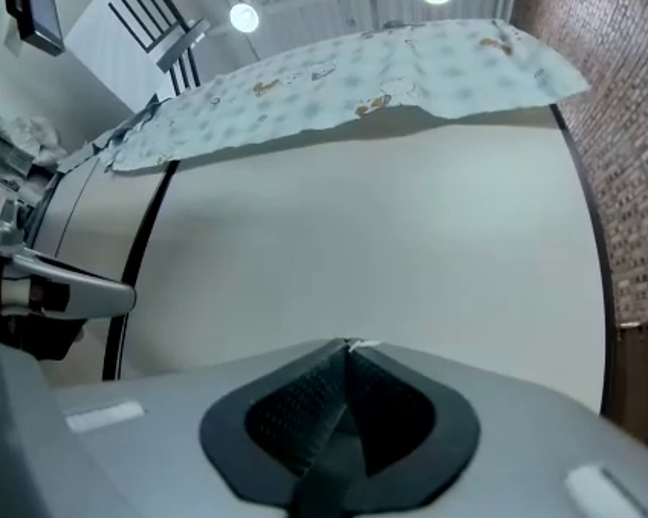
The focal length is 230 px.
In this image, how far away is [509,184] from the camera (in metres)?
0.239

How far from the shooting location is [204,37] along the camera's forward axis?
2.399 meters

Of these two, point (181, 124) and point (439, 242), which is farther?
point (181, 124)

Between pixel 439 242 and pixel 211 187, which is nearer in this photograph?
pixel 439 242

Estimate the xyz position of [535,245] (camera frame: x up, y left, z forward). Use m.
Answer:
(0.008, -0.251, 0.211)

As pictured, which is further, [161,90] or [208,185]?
[161,90]

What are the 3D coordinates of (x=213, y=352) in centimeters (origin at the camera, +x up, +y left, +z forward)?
(-14.7, 17.2, 34.4)

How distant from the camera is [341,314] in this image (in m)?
0.286

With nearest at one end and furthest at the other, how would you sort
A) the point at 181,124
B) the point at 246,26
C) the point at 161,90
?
the point at 181,124 < the point at 161,90 < the point at 246,26

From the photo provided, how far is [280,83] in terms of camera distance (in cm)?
48.1

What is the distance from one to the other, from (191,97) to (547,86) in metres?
1.009

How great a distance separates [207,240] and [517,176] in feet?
1.711

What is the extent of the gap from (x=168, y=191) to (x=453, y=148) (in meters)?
0.655

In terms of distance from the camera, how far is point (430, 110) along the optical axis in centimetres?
28.6

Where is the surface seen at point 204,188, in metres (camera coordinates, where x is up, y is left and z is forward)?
(0.149, 0.271, 0.476)

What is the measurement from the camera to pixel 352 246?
304 mm

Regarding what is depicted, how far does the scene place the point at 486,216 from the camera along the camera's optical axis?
0.800 ft

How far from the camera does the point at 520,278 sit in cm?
21.2

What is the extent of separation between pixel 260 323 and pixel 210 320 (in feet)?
0.337

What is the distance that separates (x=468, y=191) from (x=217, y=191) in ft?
1.505

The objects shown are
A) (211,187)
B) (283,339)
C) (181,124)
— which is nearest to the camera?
(283,339)

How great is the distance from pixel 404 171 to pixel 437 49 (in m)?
0.345

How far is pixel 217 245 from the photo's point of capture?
1.327ft
